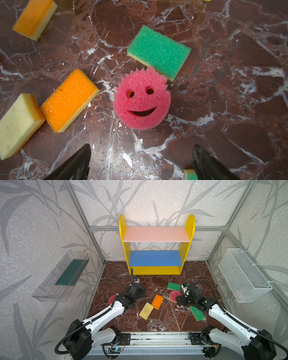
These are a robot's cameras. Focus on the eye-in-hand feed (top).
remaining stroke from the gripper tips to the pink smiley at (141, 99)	0.09 m
